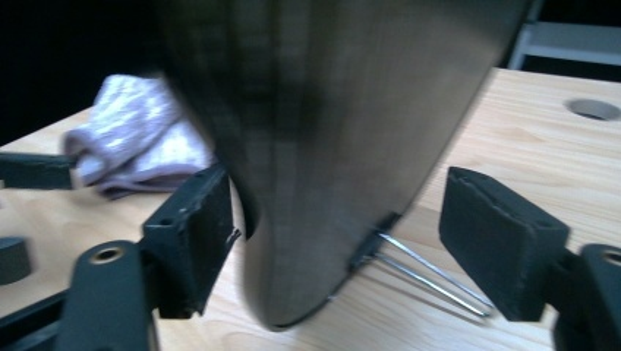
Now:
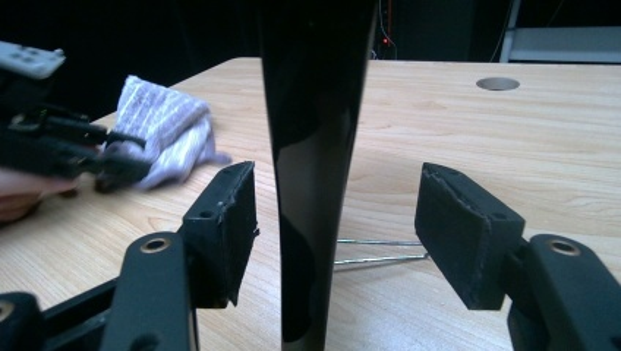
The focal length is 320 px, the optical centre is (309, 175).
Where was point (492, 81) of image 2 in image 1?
[584, 104]
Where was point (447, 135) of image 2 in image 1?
[560, 185]
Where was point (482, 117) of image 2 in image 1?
[596, 161]
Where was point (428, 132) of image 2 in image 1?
[533, 178]
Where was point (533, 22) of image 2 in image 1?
[554, 16]
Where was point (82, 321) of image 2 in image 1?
on the gripper
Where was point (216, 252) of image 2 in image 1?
on the gripper
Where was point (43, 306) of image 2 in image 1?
out of view
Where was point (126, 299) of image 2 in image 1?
on the gripper
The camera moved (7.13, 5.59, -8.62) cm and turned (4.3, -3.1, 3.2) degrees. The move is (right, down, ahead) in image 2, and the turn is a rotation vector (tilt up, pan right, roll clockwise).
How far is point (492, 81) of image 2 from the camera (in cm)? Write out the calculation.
In image 1: (584, 104)
Lens distortion: small
With the camera's turn undone = (584, 104) rotated by (-4.3, 3.1, -3.2) degrees = (607, 110)
Shift in x = 607 - 492 = 115 px
Pixels from centre = 607 - 309 = 298 px
Depth = (focal length * move right - pixels from centre * move ahead) / shift = (320 * 7.13 - 298 * (-8.62)) / 115 = (2281.6 - (-2568.76)) / 115 = 4850.36 / 115 = 42.2 cm
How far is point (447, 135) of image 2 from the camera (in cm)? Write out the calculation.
In image 1: (560, 185)
Lens distortion: small
With the camera's turn undone = (560, 185) rotated by (-4.3, 3.1, -3.2) degrees = (591, 195)
Shift in x = 591 - 447 = 144 px
Pixels from centre = 591 - 309 = 282 px
Depth = (focal length * move right - pixels from centre * move ahead) / shift = (320 * 7.13 - 282 * (-8.62)) / 144 = (2281.6 - (-2430.84)) / 144 = 4712.44 / 144 = 32.7 cm
